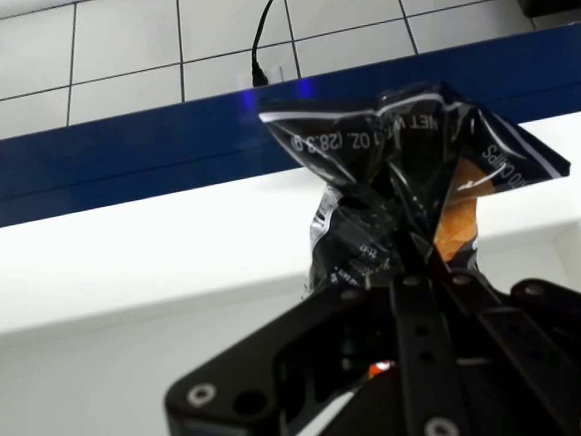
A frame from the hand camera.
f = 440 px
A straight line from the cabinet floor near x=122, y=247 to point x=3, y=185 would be 9.2 centimetres long.
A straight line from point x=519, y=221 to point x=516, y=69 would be 21.4 centimetres long.
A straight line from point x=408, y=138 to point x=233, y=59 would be 71.0 centimetres long.
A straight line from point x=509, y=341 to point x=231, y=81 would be 75.4 centimetres long.
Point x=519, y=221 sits 45.8 centimetres from the camera.
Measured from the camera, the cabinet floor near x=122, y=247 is 37.8 centimetres away.
